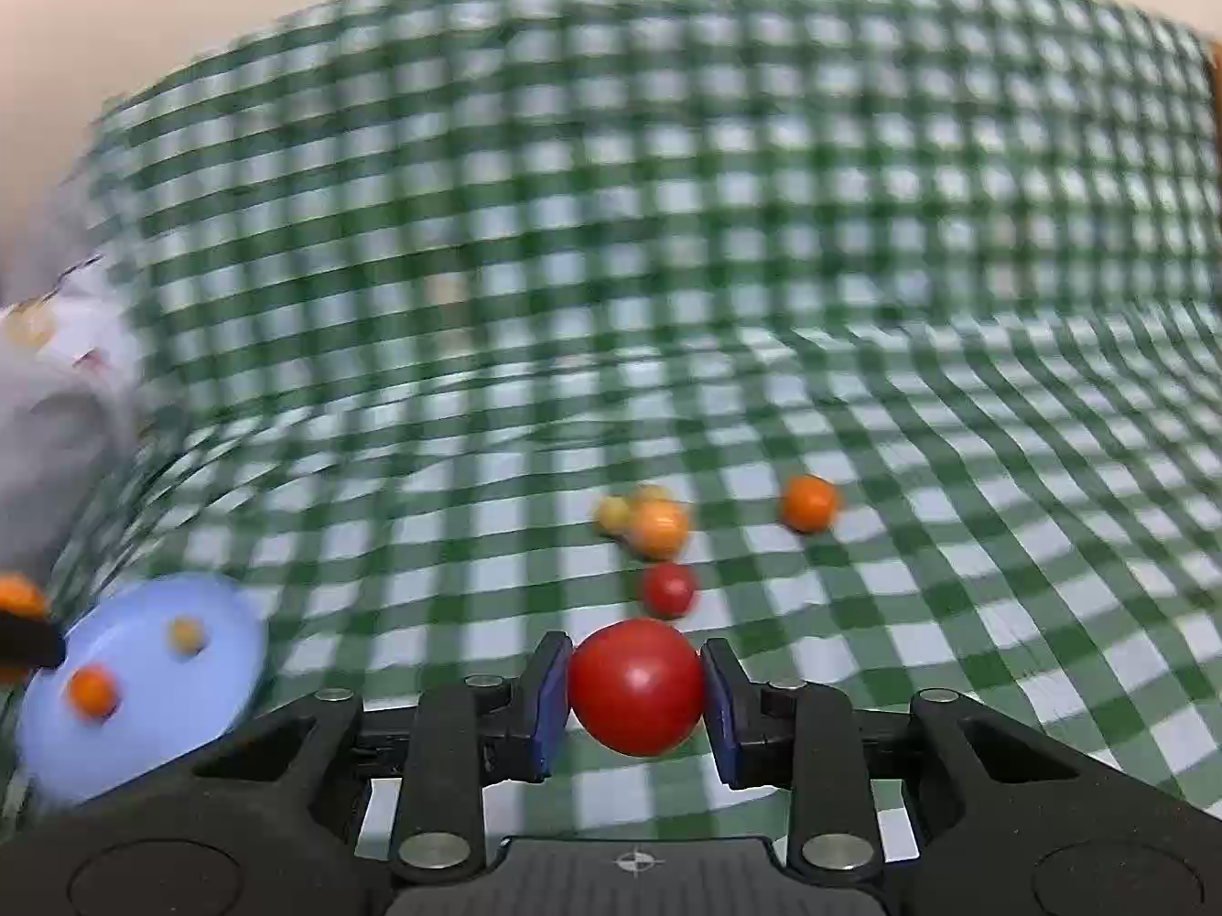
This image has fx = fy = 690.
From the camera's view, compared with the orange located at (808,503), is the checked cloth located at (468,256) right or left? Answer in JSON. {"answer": "left"}
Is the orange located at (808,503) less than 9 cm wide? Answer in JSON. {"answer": true}
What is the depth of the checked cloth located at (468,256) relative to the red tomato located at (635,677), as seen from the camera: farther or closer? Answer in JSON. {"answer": "farther"}
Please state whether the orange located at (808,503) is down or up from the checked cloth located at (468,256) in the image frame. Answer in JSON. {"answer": "down"}
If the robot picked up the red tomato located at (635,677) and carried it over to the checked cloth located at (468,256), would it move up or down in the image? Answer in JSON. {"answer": "up"}
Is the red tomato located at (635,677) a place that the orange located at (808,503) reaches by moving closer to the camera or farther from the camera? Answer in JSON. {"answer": "closer"}
